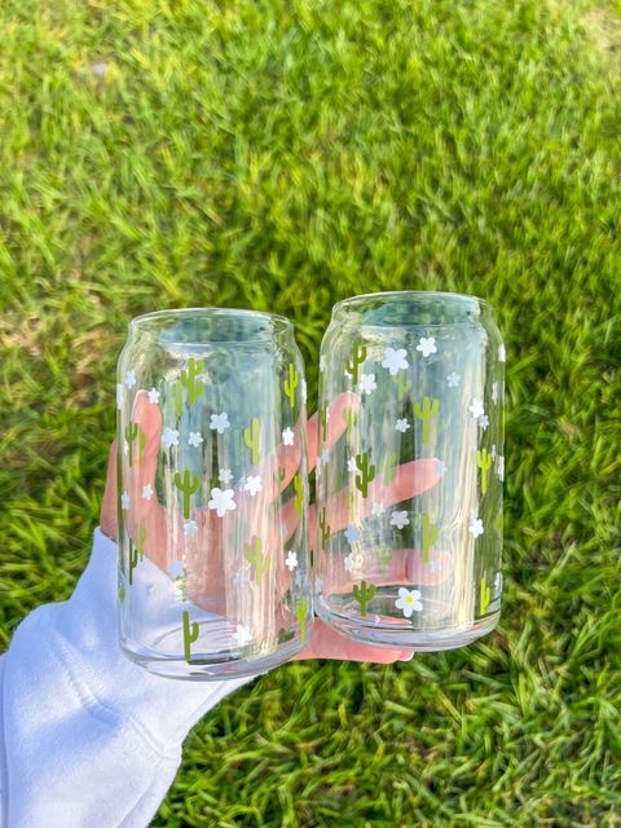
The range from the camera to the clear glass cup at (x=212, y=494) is 18.1 inches.
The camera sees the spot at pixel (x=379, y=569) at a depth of 18.9 inches.
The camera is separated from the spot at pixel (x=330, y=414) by 19.1 inches.
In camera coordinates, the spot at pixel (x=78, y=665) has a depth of 20.0 inches.
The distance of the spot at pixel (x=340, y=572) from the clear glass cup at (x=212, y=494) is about 2.4 inches.
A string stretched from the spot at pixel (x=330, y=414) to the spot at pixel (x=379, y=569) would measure 2.4 inches.
